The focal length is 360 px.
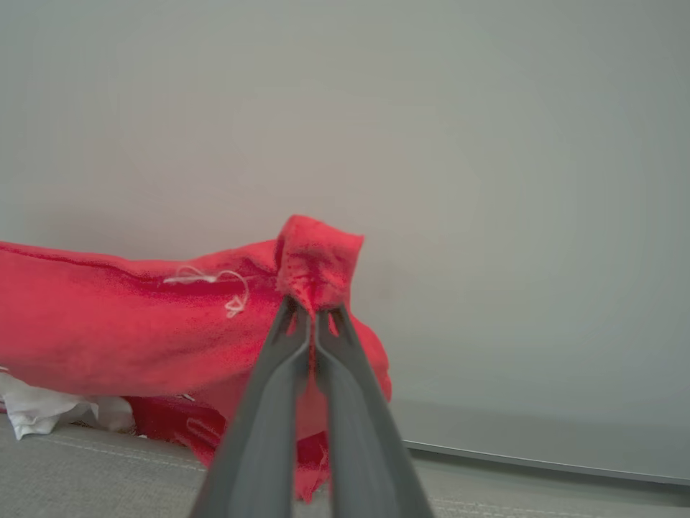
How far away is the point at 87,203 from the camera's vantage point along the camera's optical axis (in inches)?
11.75

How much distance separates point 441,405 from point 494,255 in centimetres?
19.5

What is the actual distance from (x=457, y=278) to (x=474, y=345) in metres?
0.078

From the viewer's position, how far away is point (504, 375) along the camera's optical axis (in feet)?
1.183

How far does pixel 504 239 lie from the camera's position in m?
0.277

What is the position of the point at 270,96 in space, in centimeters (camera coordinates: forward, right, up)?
(23.0, -5.0, 10.8)

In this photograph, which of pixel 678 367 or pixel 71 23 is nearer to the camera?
pixel 71 23

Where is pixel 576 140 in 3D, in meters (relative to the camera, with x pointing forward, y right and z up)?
(0.233, 0.142, 0.073)

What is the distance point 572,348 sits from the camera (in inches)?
13.12

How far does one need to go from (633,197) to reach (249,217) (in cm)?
27.3

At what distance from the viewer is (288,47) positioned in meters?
0.212

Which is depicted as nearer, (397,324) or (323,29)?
(323,29)

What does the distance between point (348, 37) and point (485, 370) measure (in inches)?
12.18

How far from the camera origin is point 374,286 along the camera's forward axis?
32.4 centimetres

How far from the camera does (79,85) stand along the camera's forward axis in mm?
233

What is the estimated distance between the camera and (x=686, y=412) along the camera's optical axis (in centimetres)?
37.4

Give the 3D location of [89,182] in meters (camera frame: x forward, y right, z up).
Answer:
(0.285, -0.226, 0.068)

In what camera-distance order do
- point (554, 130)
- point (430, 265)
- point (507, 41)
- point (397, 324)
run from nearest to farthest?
point (507, 41)
point (554, 130)
point (430, 265)
point (397, 324)

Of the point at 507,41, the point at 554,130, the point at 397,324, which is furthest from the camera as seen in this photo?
the point at 397,324

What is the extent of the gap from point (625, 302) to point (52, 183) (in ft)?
1.652

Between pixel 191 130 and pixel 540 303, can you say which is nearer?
pixel 191 130

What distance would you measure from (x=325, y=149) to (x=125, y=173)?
17.3cm

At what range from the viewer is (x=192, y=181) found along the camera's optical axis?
275 millimetres
